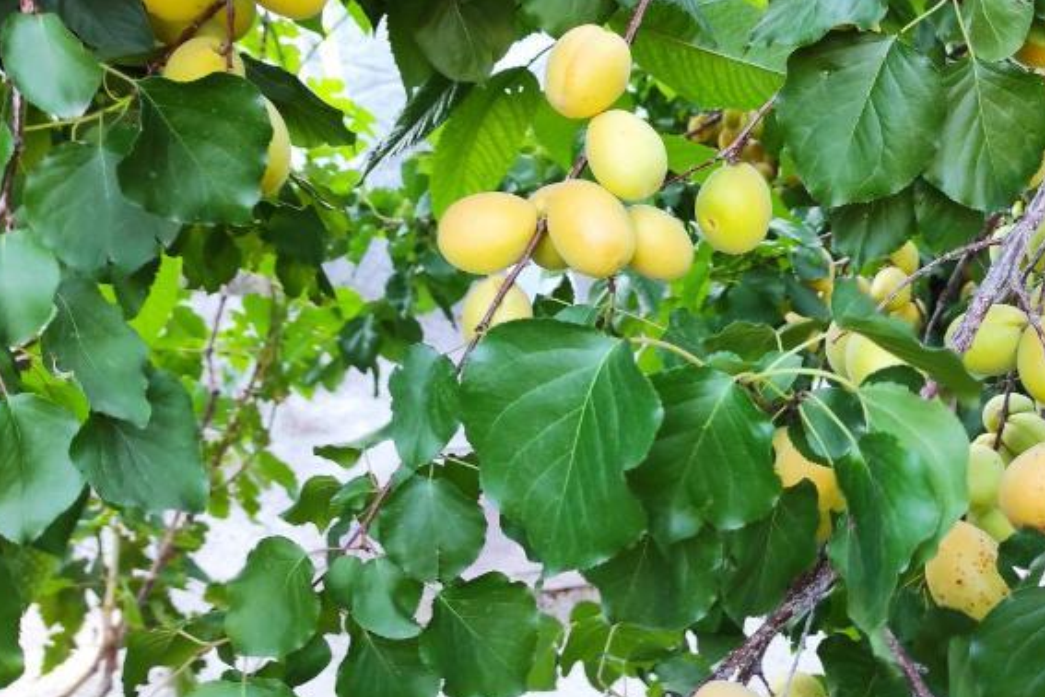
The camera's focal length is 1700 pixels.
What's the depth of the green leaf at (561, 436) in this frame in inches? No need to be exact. About 20 inches.
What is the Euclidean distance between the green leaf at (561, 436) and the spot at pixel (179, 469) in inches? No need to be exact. About 5 inches.
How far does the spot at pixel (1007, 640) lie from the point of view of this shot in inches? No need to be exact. About 22 inches.
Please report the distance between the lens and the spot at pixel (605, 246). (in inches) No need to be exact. About 22 inches.
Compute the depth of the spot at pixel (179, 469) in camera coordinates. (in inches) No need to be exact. About 21 inches.
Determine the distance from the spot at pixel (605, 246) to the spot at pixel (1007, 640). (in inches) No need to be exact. About 7 inches.
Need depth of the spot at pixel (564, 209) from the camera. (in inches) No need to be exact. About 22 inches.
